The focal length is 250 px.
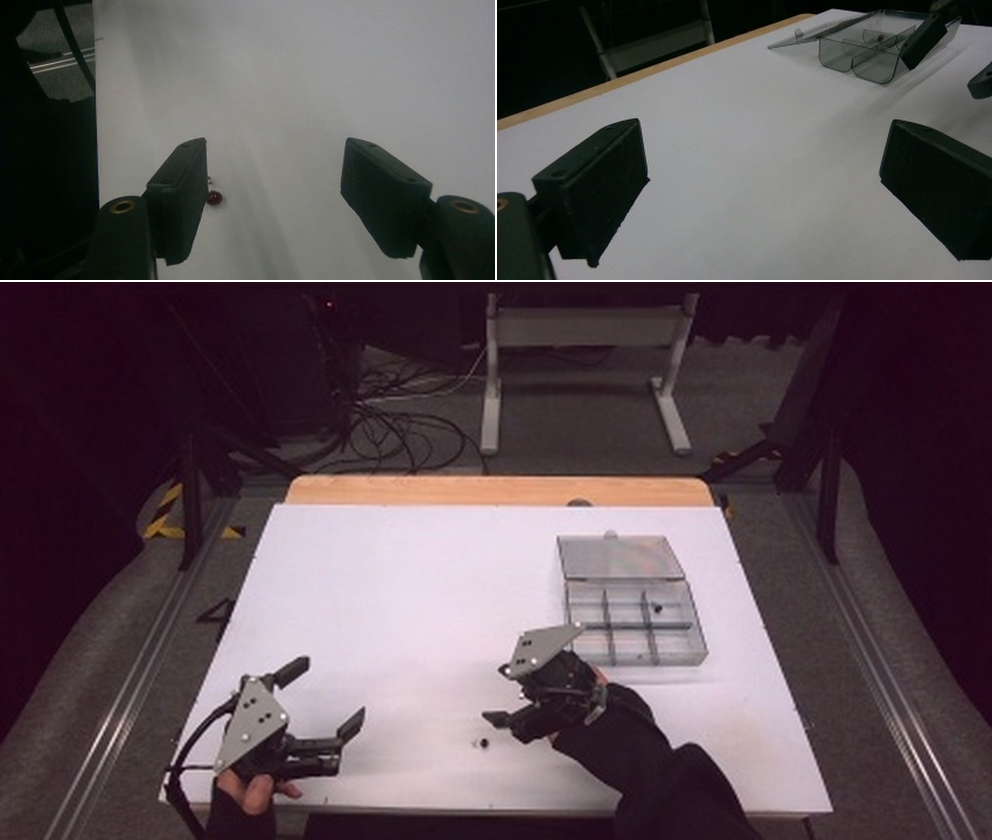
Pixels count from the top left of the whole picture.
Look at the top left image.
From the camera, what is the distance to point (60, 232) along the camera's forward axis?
0.624 feet

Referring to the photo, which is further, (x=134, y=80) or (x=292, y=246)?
(x=134, y=80)

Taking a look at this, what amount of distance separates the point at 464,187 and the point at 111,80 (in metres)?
0.293

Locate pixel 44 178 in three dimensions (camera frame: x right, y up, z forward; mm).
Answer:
(-166, -32, 207)

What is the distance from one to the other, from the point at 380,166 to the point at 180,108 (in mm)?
168

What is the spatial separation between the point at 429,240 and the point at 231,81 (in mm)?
188

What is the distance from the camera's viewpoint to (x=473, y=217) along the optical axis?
0.199ft

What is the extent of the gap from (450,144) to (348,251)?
121 mm

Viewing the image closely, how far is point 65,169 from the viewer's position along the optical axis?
0.738 ft

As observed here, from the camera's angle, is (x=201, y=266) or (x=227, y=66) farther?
(x=227, y=66)

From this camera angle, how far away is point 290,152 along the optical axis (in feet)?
0.631

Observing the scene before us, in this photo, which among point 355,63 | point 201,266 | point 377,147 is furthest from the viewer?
point 355,63

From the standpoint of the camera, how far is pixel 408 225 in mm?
70

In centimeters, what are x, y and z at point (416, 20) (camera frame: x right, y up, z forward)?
(17.8, 12.6, 26.6)

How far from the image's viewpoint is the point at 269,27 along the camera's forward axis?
0.848 feet

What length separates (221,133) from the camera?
0.200 meters

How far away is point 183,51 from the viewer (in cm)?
24.2
